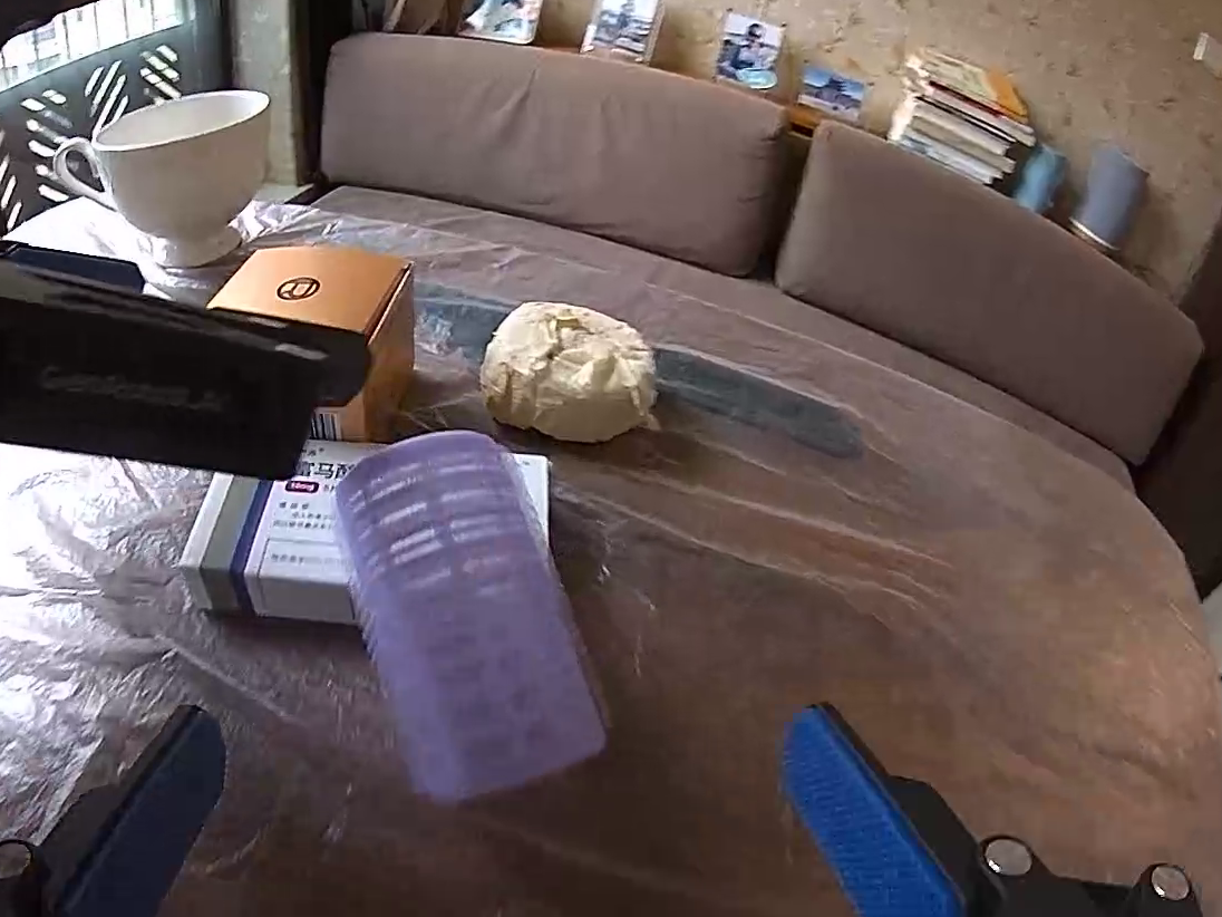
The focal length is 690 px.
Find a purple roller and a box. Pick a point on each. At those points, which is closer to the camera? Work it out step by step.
Purple roller: at (459, 599), depth ≈ 13.0 cm
Box: at (360, 291), depth ≈ 19.3 cm
Comparison: 13.0 < 19.3
Answer: purple roller
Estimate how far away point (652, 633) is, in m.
0.179
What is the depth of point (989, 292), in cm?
98.2
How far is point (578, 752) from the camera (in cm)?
12.6
